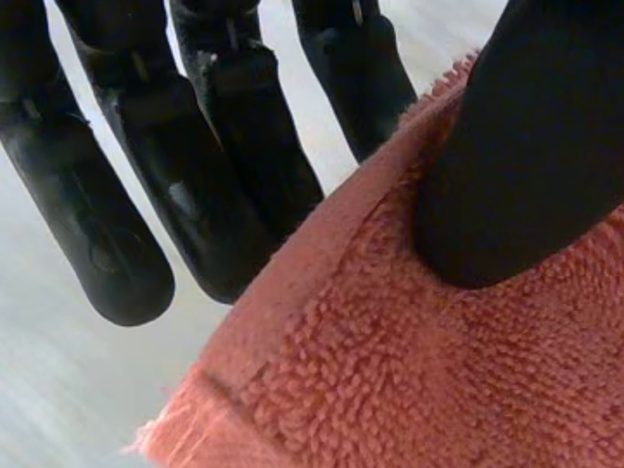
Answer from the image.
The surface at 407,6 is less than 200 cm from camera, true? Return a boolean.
True
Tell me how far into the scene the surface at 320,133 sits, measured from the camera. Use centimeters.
60.3 cm.
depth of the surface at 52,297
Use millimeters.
581 mm.
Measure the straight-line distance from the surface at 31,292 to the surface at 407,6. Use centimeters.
42.1 cm.
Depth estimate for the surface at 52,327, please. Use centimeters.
57.3 cm.
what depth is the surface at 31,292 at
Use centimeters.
58.4 cm.
